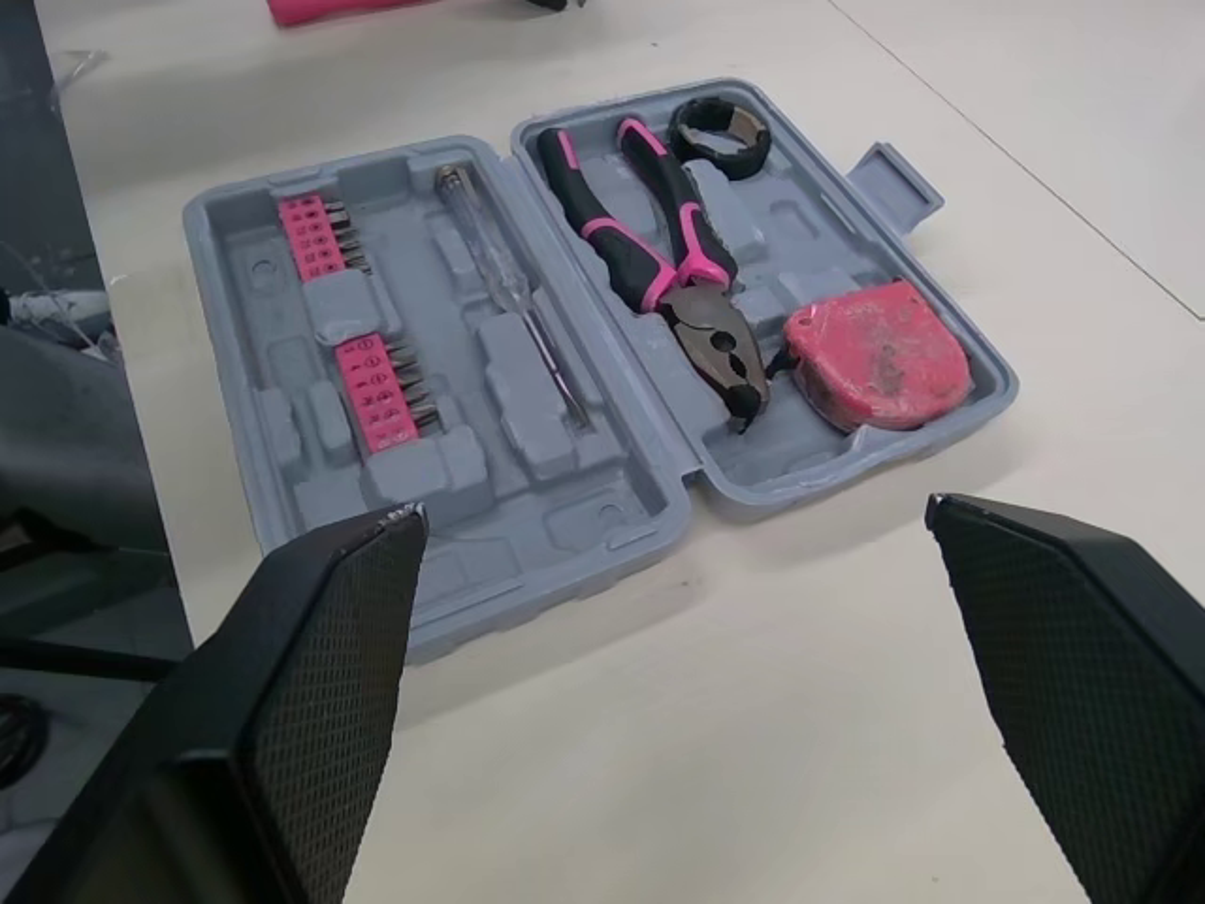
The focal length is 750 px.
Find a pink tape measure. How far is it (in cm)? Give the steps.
Pixel: (870, 358)
Opposite edges: (796, 383), (957, 341)
Size in pixels = sqrt((957 - 796)**2 + (383 - 341)**2) = 166 px
Real size ~ 5.9 cm
Distance from the camera = focal length * real size / size in pixels = 750 * 5.9 / 166 = 26.7 cm
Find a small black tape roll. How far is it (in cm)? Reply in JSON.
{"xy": [725, 130], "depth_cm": 34.0}
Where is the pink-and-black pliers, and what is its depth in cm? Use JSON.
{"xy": [659, 264], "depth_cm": 27.3}
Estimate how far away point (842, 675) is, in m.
0.22
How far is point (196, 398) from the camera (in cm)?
25.7
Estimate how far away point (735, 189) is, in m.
0.32
